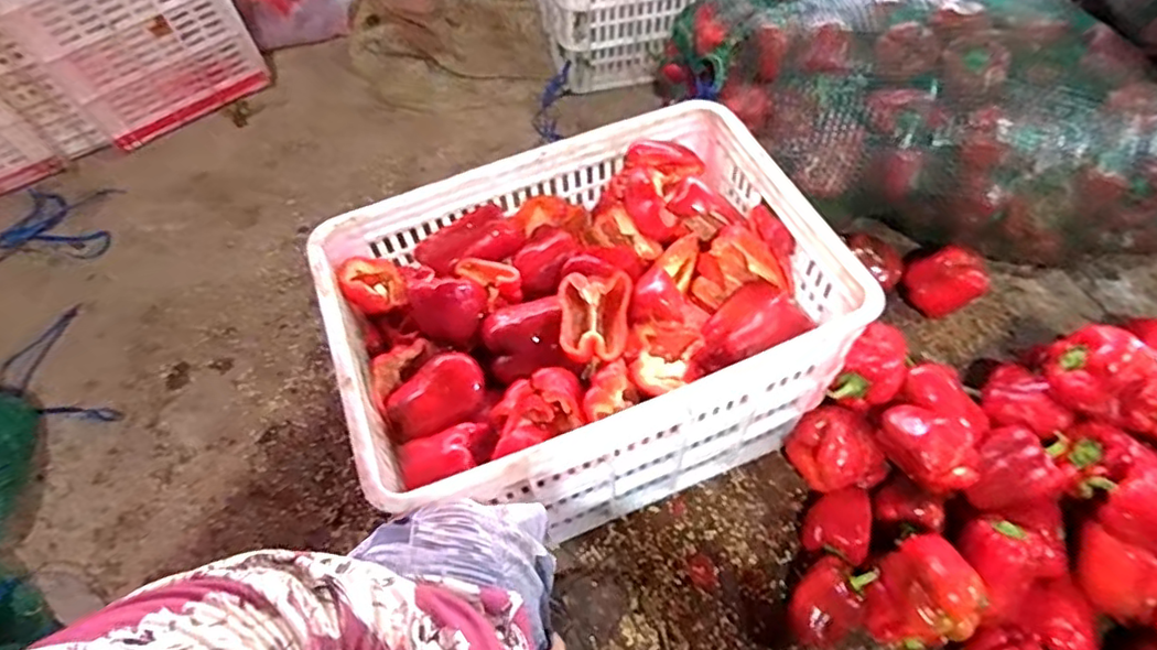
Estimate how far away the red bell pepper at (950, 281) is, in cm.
91.2
